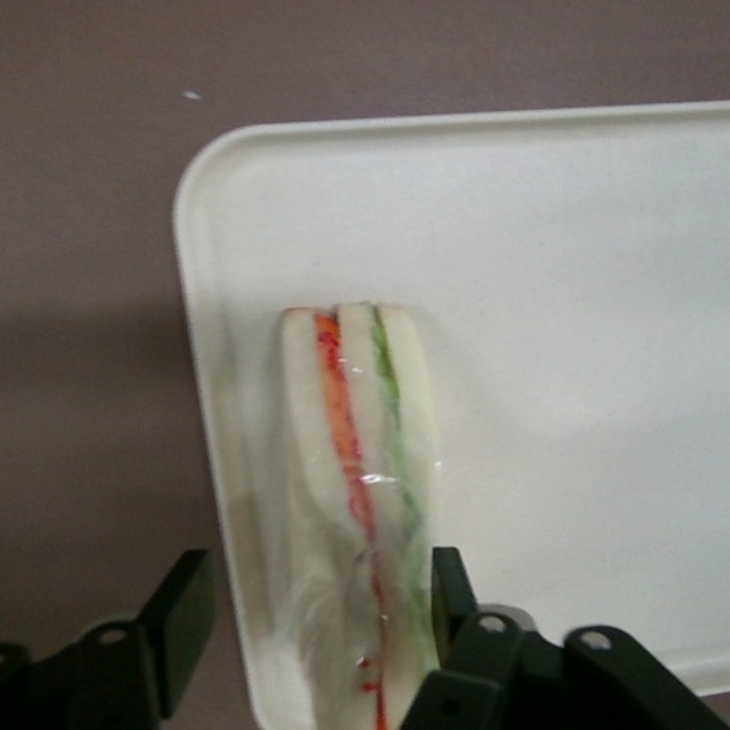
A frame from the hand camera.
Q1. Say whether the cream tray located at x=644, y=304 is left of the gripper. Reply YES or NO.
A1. NO.

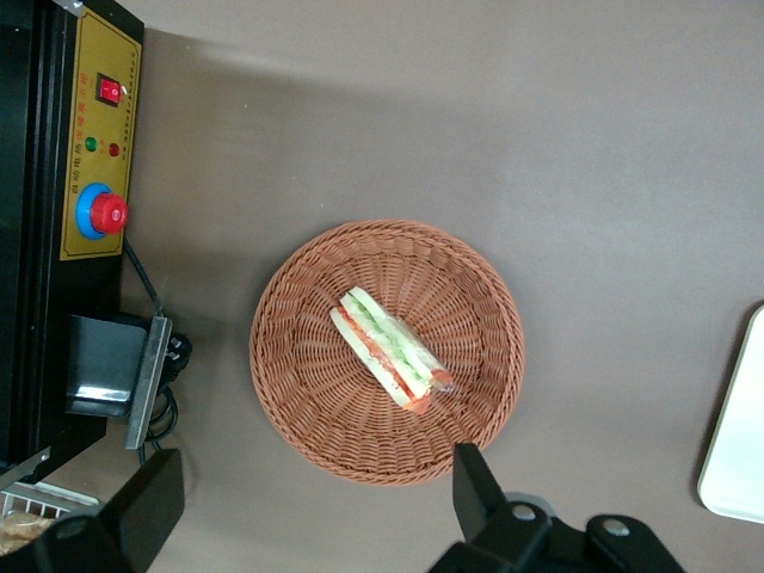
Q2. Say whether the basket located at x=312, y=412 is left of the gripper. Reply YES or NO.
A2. YES.

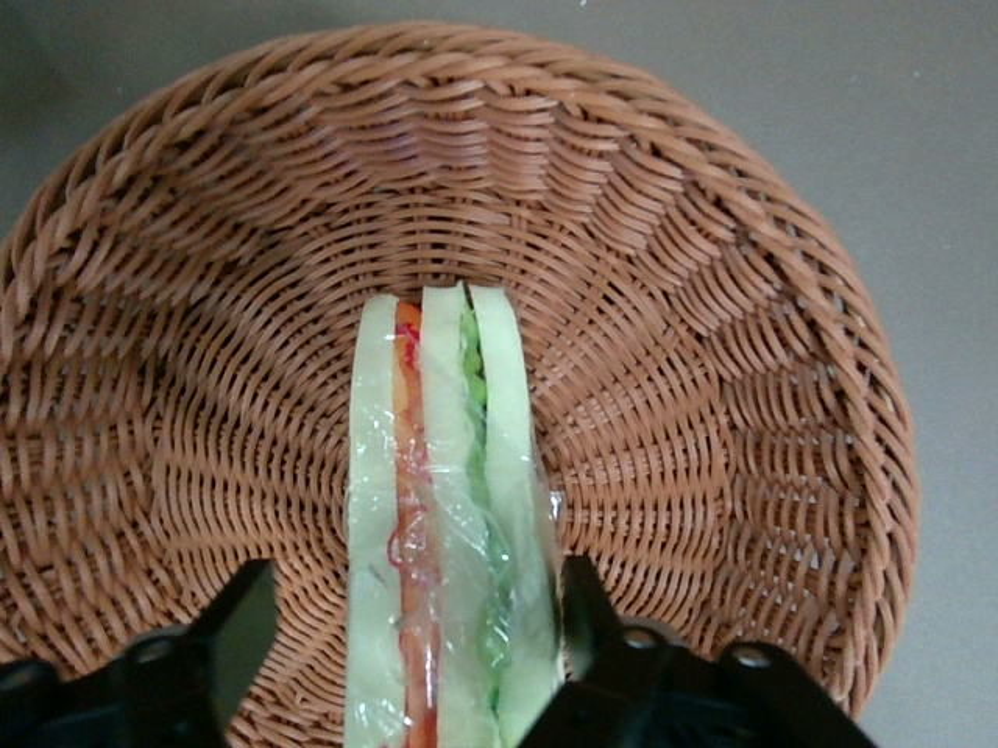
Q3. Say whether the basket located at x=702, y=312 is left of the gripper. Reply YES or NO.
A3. NO.

